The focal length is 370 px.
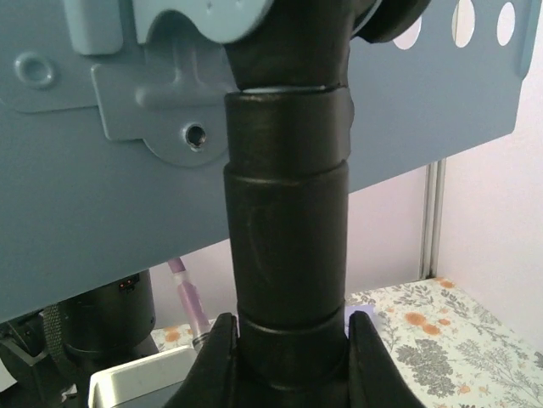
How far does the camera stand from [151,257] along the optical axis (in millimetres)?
101

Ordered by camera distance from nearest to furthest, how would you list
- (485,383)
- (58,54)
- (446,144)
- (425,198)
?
1. (58,54)
2. (446,144)
3. (485,383)
4. (425,198)

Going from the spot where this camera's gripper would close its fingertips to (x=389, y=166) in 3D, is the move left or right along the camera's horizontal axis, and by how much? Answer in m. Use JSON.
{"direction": "right", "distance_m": 0.044}

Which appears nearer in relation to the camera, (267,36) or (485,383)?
(267,36)

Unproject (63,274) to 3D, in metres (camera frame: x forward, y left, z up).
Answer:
(0.092, 0.051, -0.017)

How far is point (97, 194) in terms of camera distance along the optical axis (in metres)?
0.091

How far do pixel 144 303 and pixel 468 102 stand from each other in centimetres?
22.0

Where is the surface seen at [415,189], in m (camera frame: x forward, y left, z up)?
(0.828, -0.334, 0.032)

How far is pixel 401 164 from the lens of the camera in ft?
0.520

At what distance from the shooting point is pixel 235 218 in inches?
2.66

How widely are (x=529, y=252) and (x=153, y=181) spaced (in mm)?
694

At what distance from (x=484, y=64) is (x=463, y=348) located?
23.91 inches

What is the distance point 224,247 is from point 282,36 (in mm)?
746

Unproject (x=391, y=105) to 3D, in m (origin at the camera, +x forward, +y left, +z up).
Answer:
(0.148, -0.050, 0.040)

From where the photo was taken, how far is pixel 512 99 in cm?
19.1

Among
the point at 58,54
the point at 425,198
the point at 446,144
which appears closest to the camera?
the point at 58,54

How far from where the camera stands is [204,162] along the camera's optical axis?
101mm

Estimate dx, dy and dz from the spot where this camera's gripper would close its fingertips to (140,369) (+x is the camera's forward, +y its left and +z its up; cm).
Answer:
(5.6, 6.1, -3.3)

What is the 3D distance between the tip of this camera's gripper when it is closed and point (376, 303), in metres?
0.736

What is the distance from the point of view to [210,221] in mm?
107

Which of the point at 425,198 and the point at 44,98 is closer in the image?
the point at 44,98

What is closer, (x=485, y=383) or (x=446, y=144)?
(x=446, y=144)

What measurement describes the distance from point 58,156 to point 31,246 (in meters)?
0.022

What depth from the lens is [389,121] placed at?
0.149m

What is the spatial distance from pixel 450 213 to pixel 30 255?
84.3cm

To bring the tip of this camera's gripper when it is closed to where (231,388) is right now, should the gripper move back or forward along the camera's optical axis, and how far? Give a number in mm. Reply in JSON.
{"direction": "back", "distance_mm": 33}

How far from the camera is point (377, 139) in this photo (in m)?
0.148
